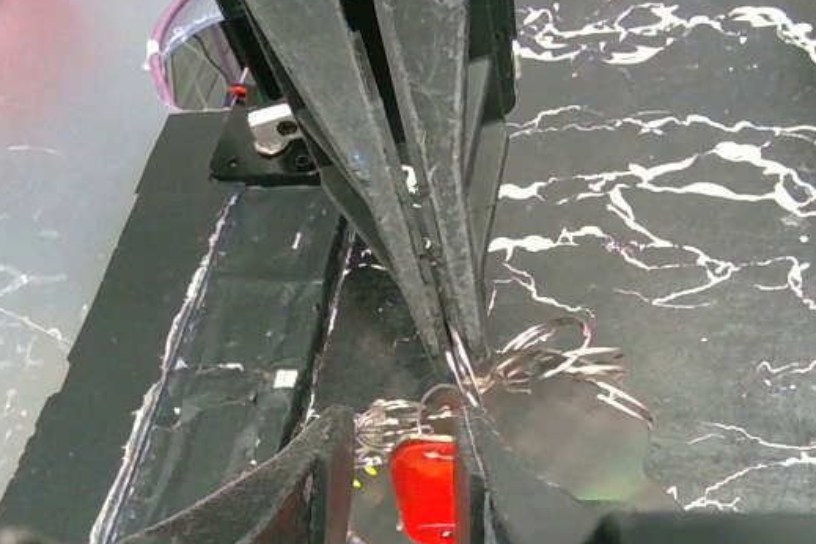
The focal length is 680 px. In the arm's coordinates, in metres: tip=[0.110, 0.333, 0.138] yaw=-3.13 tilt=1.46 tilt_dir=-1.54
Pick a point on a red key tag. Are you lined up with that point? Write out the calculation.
Red key tag: at (431, 527)
Where the gripper would land if it went straight down: (416, 463)
Gap right in the image ≈ 0.001 m
Gap up in the image ≈ -0.010 m
Image right, in the arm's axes = (cos(yaw), sin(yaw)) = (cos(-3.13), sin(-3.13)) = (-1.000, -0.012)
Image up, in the arm's axes = (-sin(yaw), cos(yaw)) = (0.012, -1.000)
Move = gap right × image right + gap up × image up = 0.001 × (-1.000, -0.012) + (-0.010) × (0.012, -1.000) = (-0.001, 0.010) m
Target = tip + move = (0.110, 0.333) + (-0.001, 0.010) = (0.109, 0.343) m
Distance to move = √((-0.001)² + 0.010²) = 0.010 m
Lined up (within 0.02 m)? 0.010 < 0.02, so yes
